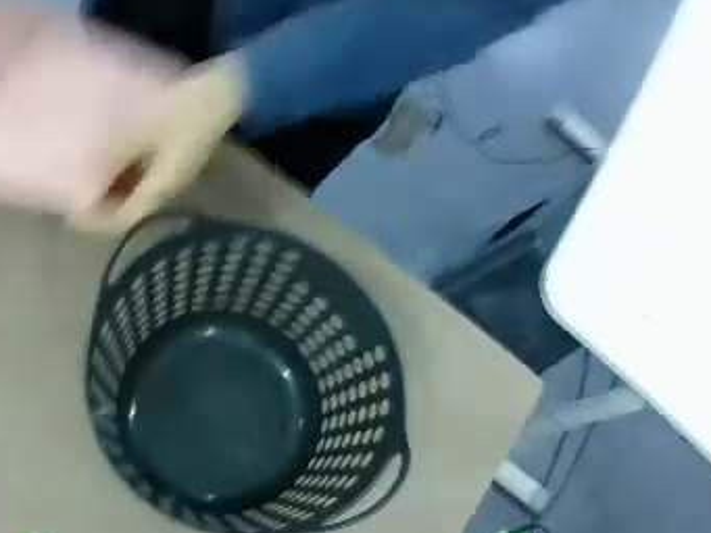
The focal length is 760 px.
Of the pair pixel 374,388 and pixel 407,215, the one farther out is pixel 407,215.
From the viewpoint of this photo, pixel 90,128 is sixty-one centimetres away.
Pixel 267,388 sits seventy-five centimetres from the camera.
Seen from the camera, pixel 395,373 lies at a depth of sixty centimetres.
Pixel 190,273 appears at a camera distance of sixty-four centimetres.
